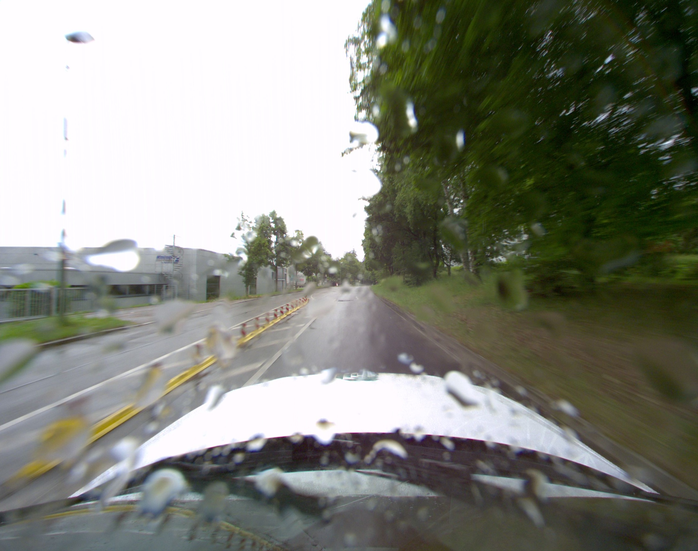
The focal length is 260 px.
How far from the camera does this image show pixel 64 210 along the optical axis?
24.8 ft

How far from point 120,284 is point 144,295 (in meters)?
2.80

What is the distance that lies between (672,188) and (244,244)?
23751mm

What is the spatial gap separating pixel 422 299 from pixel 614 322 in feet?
29.1

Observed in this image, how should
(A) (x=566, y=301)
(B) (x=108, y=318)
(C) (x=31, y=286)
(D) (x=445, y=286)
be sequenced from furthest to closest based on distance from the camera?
(C) (x=31, y=286) → (D) (x=445, y=286) → (B) (x=108, y=318) → (A) (x=566, y=301)

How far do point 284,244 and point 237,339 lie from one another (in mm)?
24353

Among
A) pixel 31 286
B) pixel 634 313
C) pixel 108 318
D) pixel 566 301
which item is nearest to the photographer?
pixel 634 313

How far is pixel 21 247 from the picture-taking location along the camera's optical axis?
87.6ft

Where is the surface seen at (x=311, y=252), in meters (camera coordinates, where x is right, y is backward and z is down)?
(-6.53, -40.16, -3.27)

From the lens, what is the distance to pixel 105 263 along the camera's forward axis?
26.6 metres

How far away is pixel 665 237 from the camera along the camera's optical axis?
11.9 feet

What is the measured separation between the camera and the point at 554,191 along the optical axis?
5.49 m

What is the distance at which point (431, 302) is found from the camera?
38.8 feet

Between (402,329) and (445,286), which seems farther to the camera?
(445,286)

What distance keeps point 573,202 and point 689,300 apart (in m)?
3.54

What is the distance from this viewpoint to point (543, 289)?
26.6 ft

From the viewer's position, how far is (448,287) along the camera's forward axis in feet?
45.3

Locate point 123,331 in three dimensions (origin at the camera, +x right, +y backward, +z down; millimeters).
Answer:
(-7178, -8142, 1766)

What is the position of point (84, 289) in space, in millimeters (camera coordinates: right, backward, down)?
(-17953, -17439, 1007)

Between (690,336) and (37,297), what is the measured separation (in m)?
26.1

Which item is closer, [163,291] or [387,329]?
[387,329]

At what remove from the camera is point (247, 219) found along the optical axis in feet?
76.3
